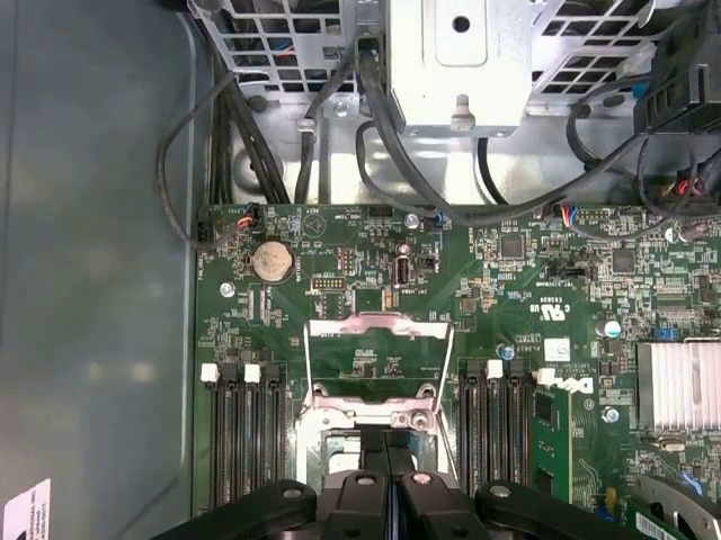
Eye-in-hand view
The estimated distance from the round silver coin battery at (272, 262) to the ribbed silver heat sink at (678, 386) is twenty-one centimetres.
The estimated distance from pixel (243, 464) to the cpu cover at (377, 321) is ten centimetres.
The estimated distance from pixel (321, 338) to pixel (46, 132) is fourteen centimetres.
